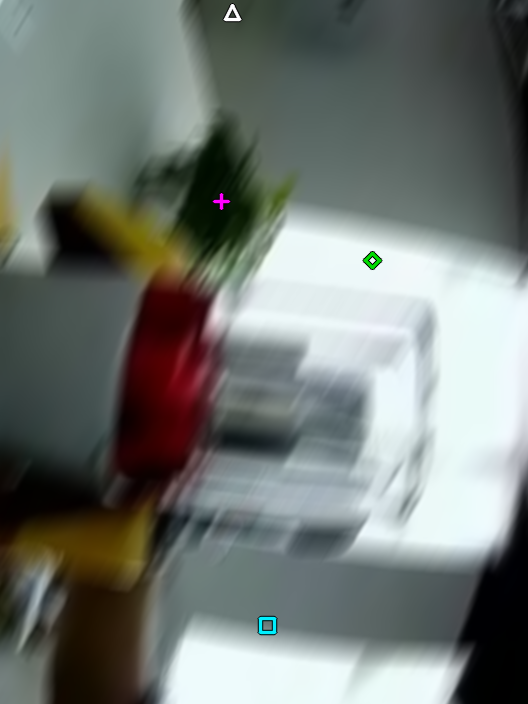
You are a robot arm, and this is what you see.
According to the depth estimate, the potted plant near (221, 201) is 0.99 m from the camera.
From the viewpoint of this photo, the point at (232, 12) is 2.71 m away.
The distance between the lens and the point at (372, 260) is 2.60 m.
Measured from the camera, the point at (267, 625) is 2.32 m away.
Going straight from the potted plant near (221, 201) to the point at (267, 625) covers 2.32 m.
